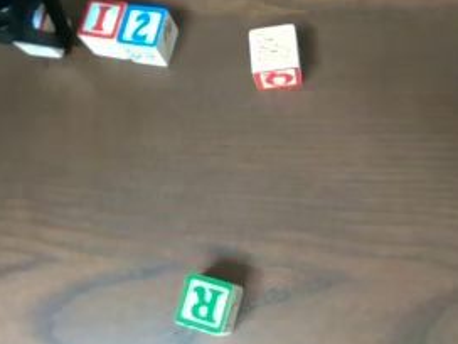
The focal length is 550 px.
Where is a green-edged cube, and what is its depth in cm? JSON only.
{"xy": [209, 302], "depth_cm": 31.3}
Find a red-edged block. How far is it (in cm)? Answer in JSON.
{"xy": [105, 10], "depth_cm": 37.6}
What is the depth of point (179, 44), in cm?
39.4
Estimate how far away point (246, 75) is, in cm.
37.8
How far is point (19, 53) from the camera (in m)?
0.42
